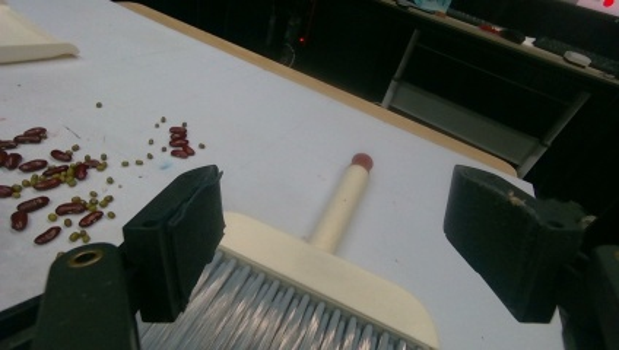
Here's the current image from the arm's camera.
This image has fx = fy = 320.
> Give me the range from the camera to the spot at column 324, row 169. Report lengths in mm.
322 millimetres
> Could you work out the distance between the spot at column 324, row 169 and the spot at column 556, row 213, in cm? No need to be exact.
26 centimetres
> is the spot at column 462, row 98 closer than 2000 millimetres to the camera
yes
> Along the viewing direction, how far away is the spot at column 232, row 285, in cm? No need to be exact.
20 centimetres
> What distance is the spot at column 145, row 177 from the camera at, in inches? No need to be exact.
10 inches
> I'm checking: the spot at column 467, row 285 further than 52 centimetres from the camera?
no
